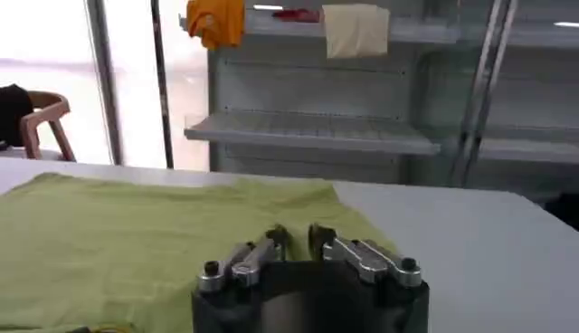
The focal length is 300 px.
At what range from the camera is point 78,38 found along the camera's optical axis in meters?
1.620

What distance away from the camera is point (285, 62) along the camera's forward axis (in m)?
1.317

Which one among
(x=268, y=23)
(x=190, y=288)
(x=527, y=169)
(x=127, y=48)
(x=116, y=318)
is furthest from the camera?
(x=127, y=48)

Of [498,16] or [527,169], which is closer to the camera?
[498,16]

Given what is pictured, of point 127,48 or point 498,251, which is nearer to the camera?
point 498,251

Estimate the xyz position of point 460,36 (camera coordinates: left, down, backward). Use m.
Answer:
(-0.529, -0.426, -0.934)

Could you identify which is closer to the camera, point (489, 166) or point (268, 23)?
point (268, 23)

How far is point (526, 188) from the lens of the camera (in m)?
1.403

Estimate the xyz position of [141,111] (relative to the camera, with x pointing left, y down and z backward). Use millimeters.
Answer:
(868, -347, -1707)

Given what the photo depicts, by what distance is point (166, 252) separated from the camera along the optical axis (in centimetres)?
31.6

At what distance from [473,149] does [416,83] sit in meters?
0.491

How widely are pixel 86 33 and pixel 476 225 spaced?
2004mm

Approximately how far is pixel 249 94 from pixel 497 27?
37.36 inches

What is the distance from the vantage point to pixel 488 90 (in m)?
0.850

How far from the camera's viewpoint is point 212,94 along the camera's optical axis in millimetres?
1388

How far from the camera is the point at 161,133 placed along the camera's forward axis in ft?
5.708

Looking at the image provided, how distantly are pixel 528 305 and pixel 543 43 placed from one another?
1.006 m

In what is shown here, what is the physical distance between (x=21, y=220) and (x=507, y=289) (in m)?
0.548

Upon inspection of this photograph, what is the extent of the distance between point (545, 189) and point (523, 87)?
50.3 cm

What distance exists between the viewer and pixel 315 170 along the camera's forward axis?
145.9cm

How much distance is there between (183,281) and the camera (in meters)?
0.276

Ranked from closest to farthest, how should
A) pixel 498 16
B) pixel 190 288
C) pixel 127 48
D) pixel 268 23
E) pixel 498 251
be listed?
pixel 190 288 < pixel 498 251 < pixel 498 16 < pixel 268 23 < pixel 127 48

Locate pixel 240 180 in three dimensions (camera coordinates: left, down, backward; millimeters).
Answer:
(88, 14, -498)
